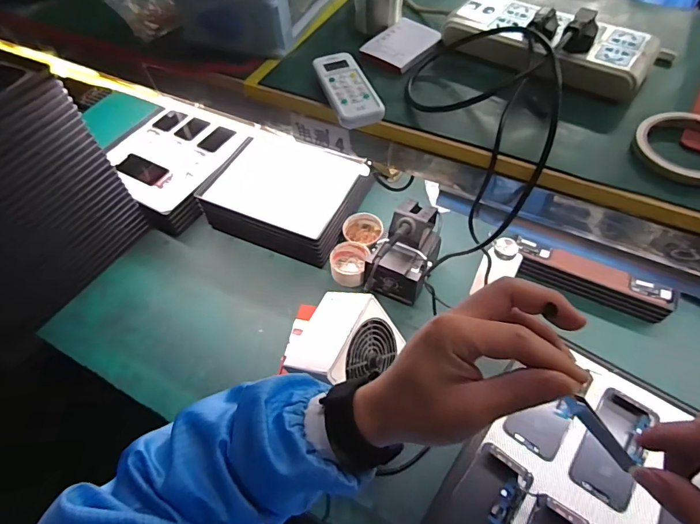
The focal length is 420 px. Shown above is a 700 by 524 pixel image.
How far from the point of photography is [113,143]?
1089 millimetres

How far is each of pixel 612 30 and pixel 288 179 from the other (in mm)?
688

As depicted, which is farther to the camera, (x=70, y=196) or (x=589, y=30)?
(x=70, y=196)

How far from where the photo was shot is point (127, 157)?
1.06 metres

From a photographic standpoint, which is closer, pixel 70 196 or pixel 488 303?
pixel 488 303

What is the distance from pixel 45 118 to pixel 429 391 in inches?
31.49

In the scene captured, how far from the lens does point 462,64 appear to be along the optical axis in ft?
1.68

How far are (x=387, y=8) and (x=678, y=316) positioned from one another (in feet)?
2.46

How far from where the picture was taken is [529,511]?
51.2 centimetres

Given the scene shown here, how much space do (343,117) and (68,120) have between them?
591mm

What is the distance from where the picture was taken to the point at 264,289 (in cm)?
90.6

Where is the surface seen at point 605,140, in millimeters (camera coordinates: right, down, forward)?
(256, -122, 424)

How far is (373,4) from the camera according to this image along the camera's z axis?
54.6 centimetres

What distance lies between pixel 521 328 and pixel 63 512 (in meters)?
0.32

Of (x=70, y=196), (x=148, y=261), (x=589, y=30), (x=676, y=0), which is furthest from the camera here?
(x=676, y=0)

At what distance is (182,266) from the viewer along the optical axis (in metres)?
0.94

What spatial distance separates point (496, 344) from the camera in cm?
23.8

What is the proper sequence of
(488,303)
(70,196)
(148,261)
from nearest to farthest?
(488,303) < (70,196) < (148,261)

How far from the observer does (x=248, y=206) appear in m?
0.92

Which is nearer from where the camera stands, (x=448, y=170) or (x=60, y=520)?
(x=60, y=520)

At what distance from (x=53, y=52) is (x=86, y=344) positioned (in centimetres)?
53.2

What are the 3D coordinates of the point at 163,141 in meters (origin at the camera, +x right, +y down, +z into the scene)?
(-0.480, -0.311, 1.086)

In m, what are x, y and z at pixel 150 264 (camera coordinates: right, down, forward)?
(-0.445, 0.006, 0.944)
